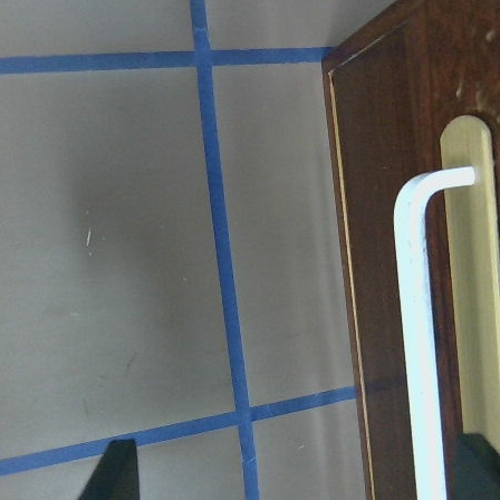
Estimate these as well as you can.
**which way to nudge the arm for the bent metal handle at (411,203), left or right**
The answer is right.

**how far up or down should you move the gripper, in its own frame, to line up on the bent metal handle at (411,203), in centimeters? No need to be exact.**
Shift 8 centimeters up.

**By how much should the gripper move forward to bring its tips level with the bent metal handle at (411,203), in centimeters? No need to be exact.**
I'd say 6 centimeters.

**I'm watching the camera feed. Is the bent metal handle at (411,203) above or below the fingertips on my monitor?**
The bent metal handle at (411,203) appears above the fingertips in the picture.

